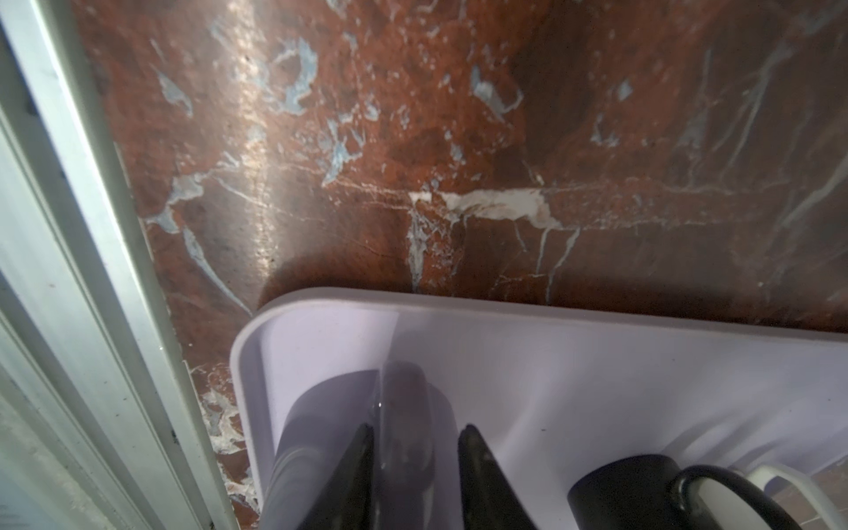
Would packing the dark mug at <640, 492> away shrink the tally of items right of the gripper in the camera's view? yes
Is the handle at <752, 497> lost if only the left half of the frame is kept? yes
